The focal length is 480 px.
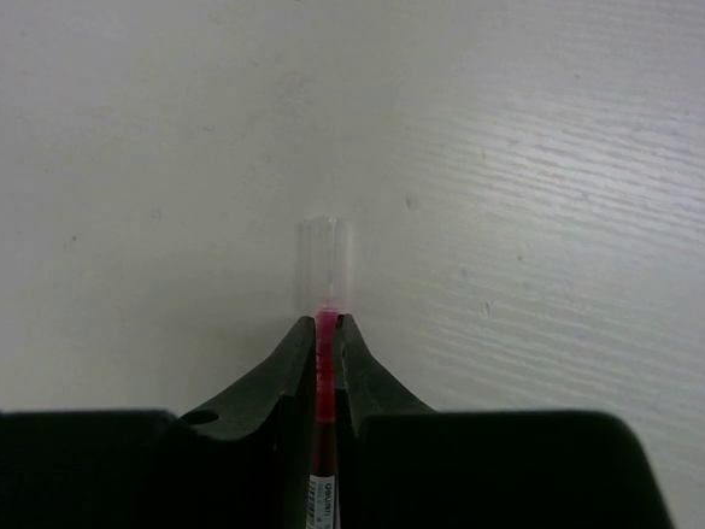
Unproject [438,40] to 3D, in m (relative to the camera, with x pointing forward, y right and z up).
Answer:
(0.151, 0.027, 0.071)

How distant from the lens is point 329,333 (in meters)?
0.139

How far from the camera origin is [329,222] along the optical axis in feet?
0.508

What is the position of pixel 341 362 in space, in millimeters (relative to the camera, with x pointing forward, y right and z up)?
(103, -2, -21)

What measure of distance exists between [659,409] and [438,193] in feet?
0.306

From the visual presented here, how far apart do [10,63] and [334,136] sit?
0.408ft

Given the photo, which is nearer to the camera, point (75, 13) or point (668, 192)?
point (668, 192)

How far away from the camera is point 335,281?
154mm

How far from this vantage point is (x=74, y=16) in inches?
6.56

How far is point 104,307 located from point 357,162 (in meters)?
0.101

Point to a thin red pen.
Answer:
(324, 387)

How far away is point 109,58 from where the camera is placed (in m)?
0.165

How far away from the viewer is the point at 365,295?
0.503ft

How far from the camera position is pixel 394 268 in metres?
0.152

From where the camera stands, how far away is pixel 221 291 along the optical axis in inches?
6.28

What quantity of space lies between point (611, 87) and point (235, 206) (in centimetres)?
12.4
